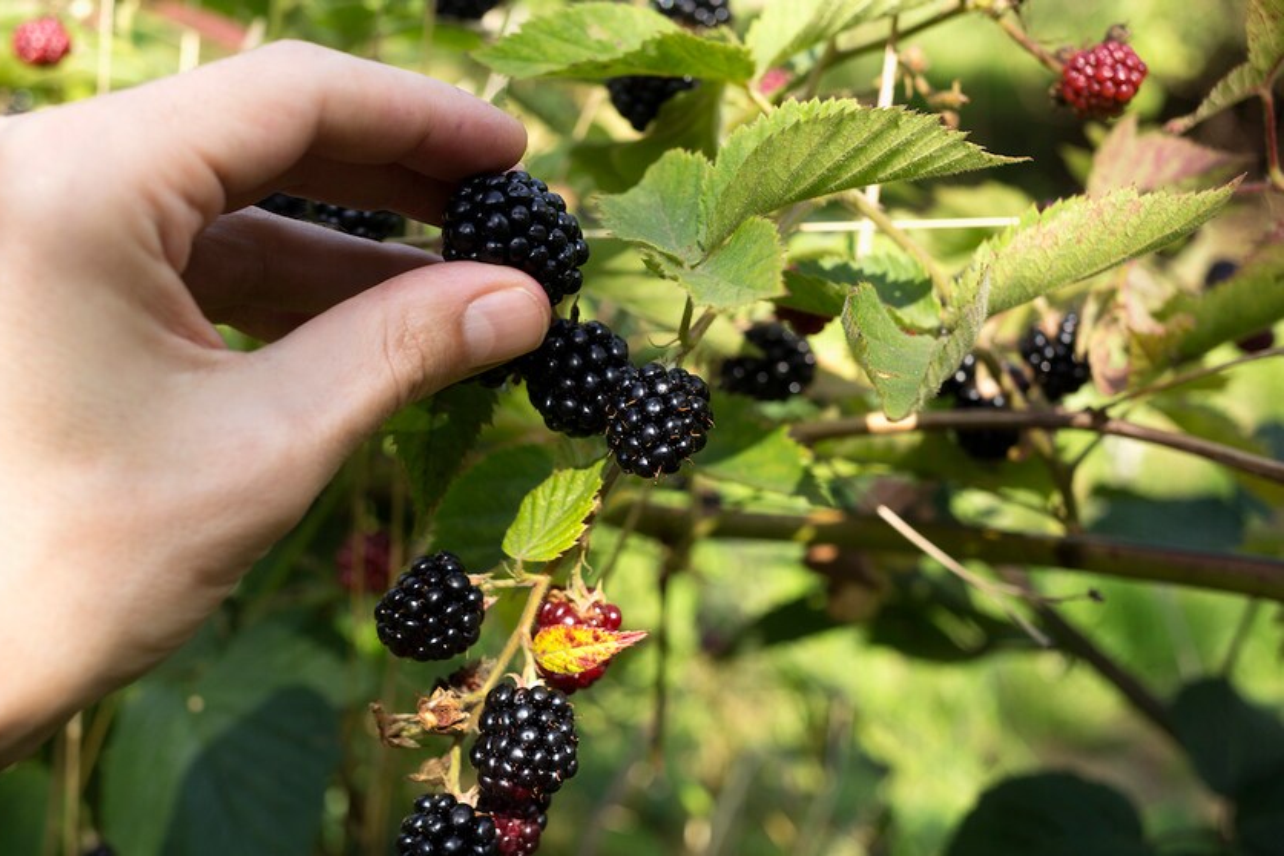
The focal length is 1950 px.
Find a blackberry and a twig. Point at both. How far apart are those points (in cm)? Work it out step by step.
Blackberry: pixel (516, 230), depth ≈ 28.4 cm
Twig: pixel (965, 574), depth ≈ 31.8 cm
Difference in the image plane ≈ 9.0 cm
Depth difference = 31.8 - 28.4 = 3.4 cm
Total distance = √(difference in the image plane² + depth difference²) = √(9.0² + 3.4²) = 9.6 cm
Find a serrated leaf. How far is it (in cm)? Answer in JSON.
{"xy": [827, 157], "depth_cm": 26.9}
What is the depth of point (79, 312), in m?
0.257
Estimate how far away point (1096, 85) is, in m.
0.336
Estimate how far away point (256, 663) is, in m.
0.430
